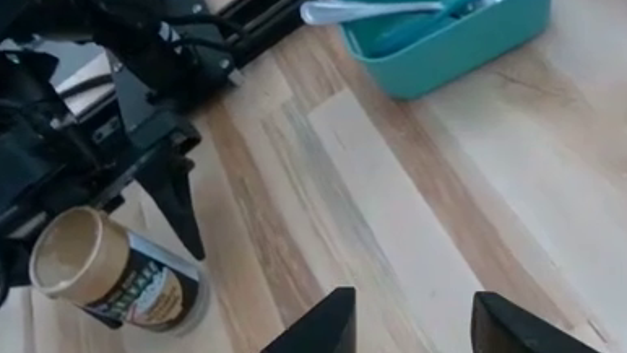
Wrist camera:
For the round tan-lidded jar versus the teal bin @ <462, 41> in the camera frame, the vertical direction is down.
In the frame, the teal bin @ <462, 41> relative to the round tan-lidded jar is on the right.
